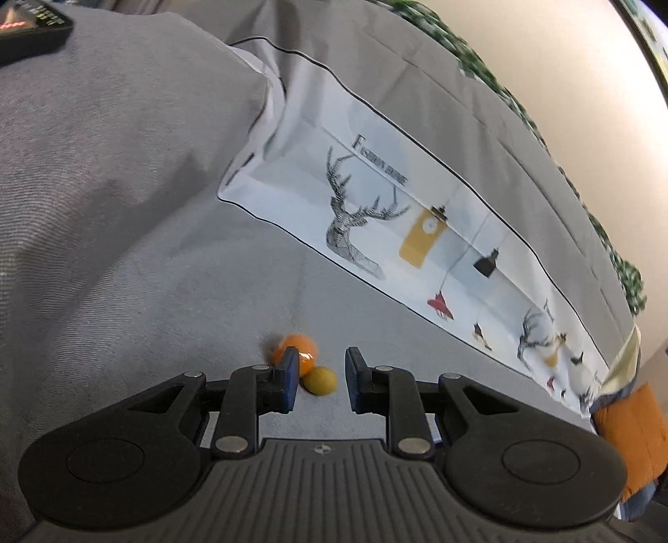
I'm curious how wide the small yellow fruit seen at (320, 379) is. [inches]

about 1.1 inches

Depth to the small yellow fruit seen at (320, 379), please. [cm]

about 25.9 centimetres

